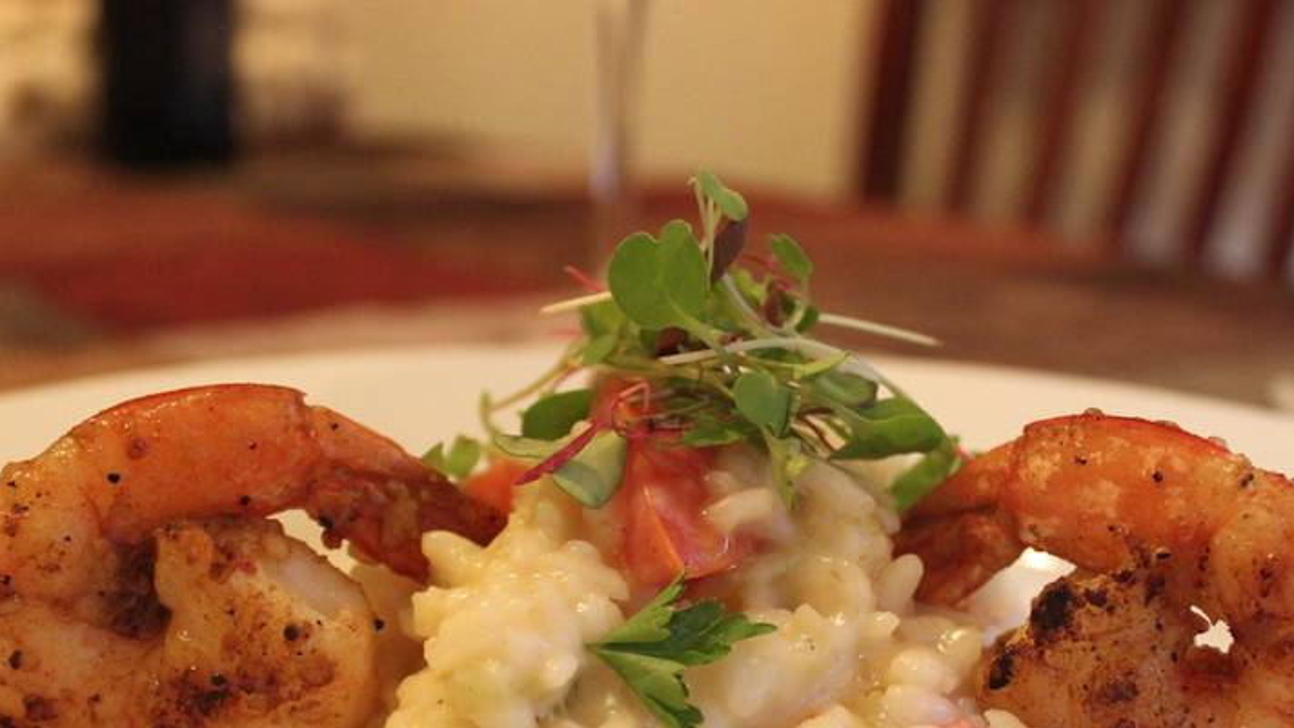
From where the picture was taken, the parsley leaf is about 28.4 cm away.
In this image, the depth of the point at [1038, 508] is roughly 29.7 cm.
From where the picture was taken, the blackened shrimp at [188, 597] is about 29.0 cm away.
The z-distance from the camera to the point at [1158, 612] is 29.3 cm.
